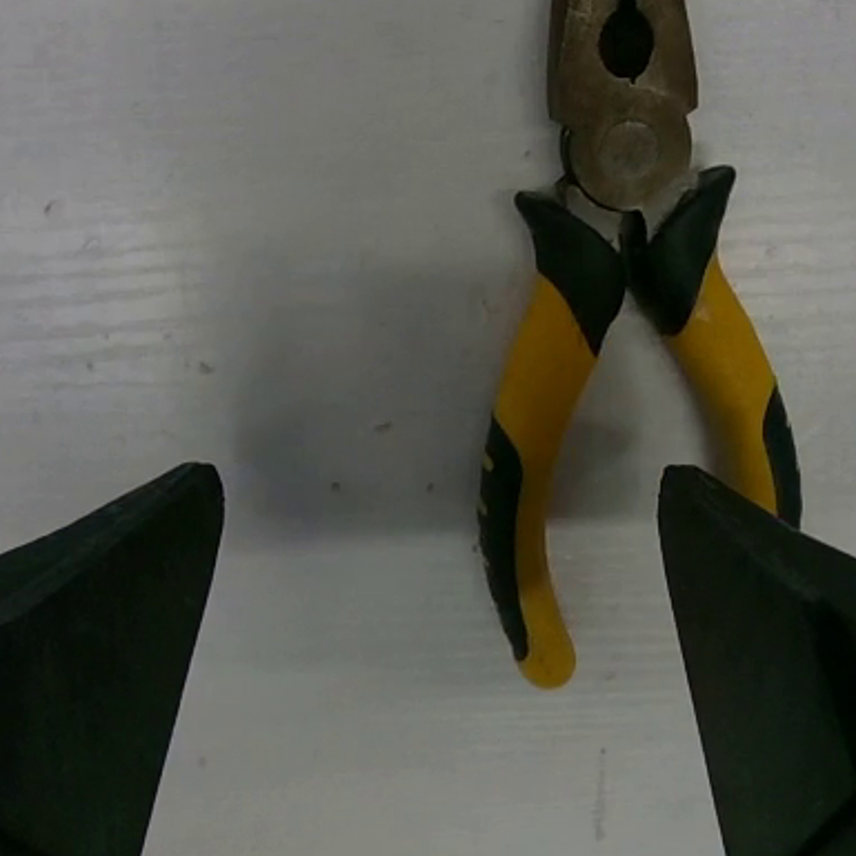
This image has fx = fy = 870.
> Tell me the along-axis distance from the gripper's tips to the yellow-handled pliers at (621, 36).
3.6 cm.
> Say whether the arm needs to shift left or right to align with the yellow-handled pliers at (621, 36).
Right.
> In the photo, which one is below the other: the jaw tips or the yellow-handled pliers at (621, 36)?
The jaw tips.
